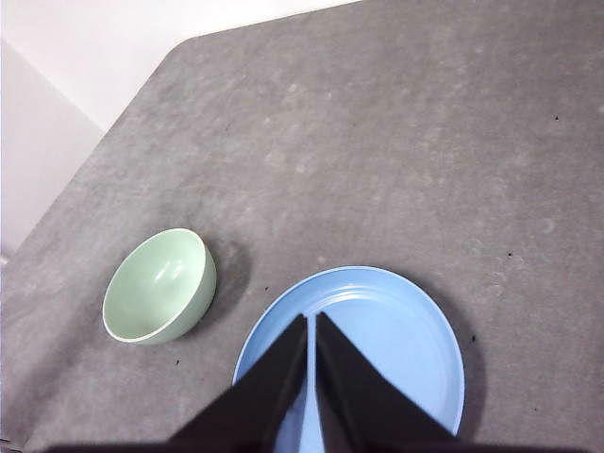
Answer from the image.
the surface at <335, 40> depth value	67.5cm
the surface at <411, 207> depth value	43.4cm
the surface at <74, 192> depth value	77.4cm
